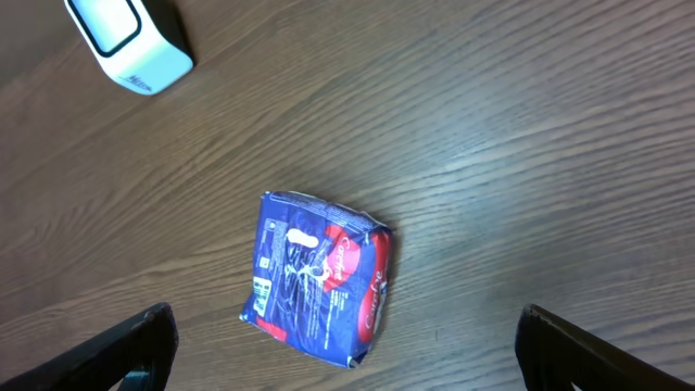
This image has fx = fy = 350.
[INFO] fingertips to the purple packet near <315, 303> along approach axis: 6.1 inches
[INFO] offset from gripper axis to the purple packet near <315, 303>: left by 1.0 inches; down by 5.2 inches
